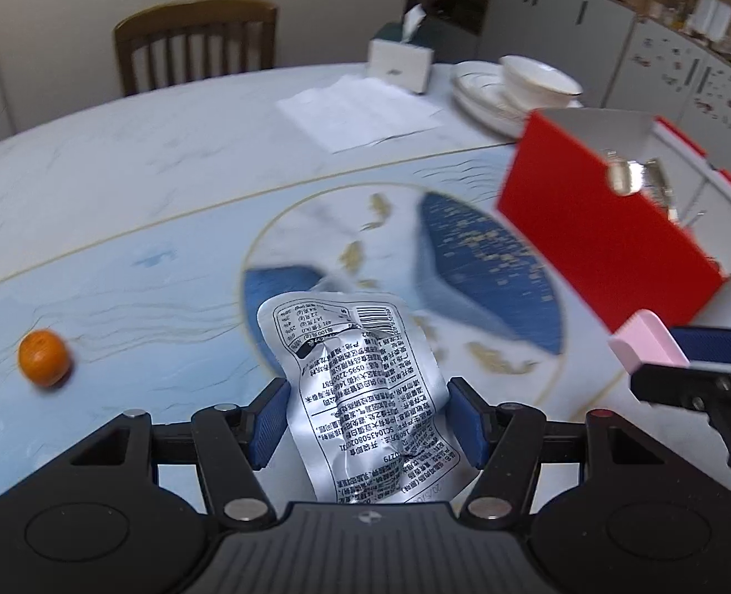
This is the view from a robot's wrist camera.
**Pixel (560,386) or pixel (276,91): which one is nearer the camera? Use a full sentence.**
Comparing pixel (560,386) and pixel (276,91), the smaller distance from the camera belongs to pixel (560,386).

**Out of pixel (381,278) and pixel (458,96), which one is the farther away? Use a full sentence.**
Depth comparison of pixel (381,278) and pixel (458,96): the farther is pixel (458,96).

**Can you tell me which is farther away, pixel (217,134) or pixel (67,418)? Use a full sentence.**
In this photo, of pixel (217,134) and pixel (67,418), the more distant one is pixel (217,134).

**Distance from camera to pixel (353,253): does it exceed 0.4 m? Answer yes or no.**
No.

